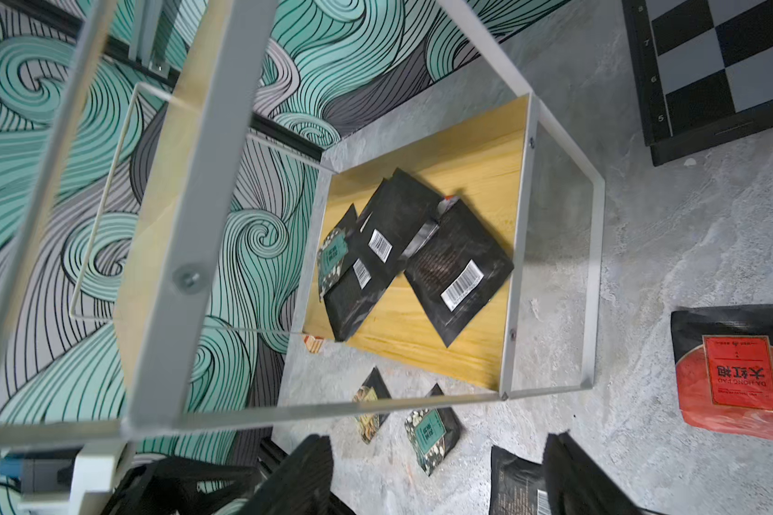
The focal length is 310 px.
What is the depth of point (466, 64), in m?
0.54
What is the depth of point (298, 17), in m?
0.51
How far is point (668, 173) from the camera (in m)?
0.29
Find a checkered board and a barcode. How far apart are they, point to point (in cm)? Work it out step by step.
Checkered board: pixel (723, 56), depth: about 24.8 cm
Barcode: pixel (461, 287), depth: about 22.7 cm
Difference across the image: about 27.3 cm
Depth difference = 24.8 - 22.7 = 2.1 cm
Total distance = sqrt(difference across the image^2 + depth difference^2) = sqrt(27.3^2 + 2.1^2) = 27.4 cm
